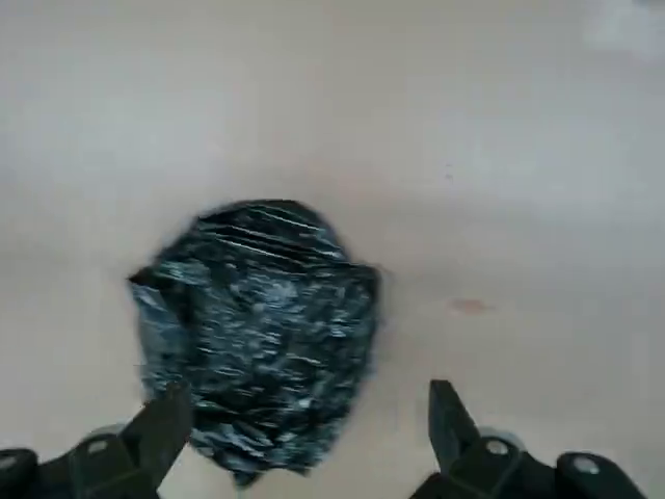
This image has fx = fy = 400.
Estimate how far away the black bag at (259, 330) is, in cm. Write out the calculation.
Actual size ≈ 33.2 cm
Edges: (177, 238), (342, 422)
Size in the image = √((342 - 177)² + (422 - 238)²) = 247 px
Distance = focal length × actual size / size in the image = 400 × 33.2 / 247 = 53.8 cm
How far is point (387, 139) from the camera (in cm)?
53.8
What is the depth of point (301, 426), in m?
0.571
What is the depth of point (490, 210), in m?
0.569
